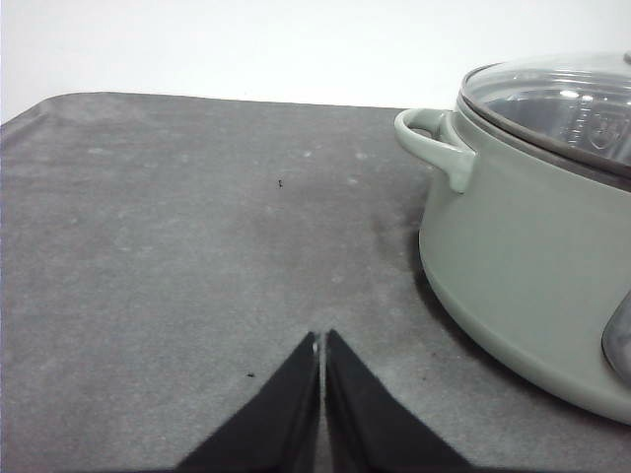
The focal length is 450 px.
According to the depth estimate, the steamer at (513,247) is 8.8 in from the camera.
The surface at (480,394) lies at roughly 10.1 in from the camera.
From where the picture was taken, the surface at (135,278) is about 12.8 in away.
